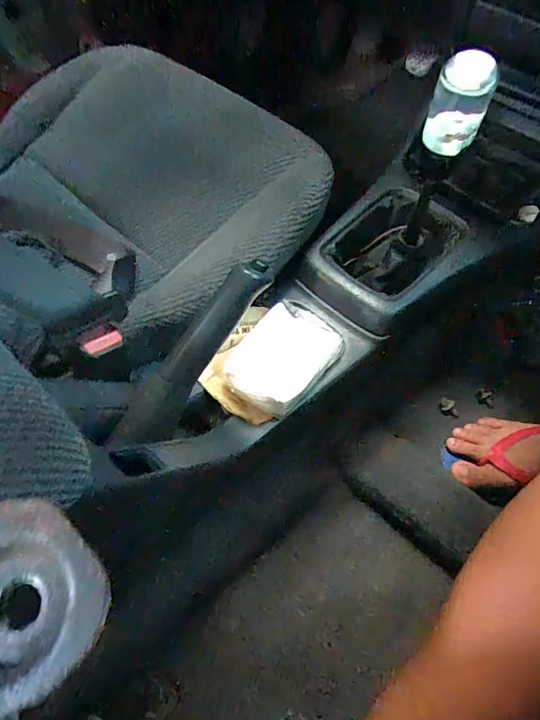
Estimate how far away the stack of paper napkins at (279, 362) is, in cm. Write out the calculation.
Opposite edges: (319, 316), (227, 413)
Physical size: about 14.3 cm
Size in pixels = sqrt((319 - 227)^2 + (413 - 316)^2) = 134 px
Focal length: about 440 px
Distance = focal length * physical size / size in pixels = 440 * 14.3 / 134 = 47.0 cm
